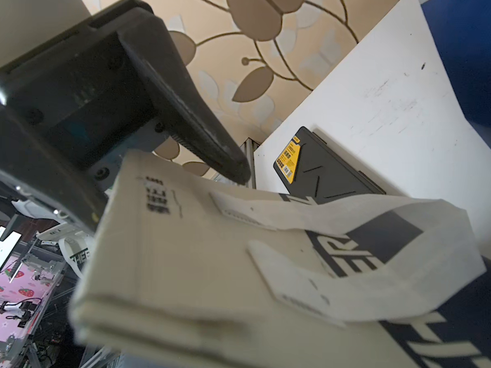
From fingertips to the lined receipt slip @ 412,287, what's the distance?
2.8 in
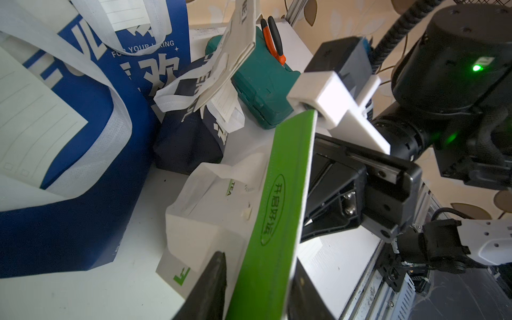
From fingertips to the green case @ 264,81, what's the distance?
15.6 in
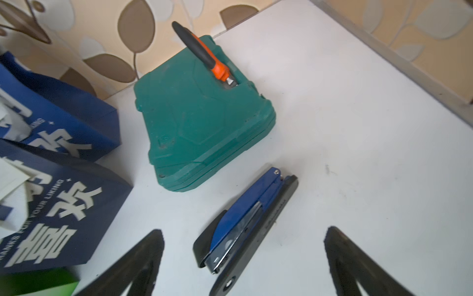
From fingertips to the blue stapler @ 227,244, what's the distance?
4.4 in
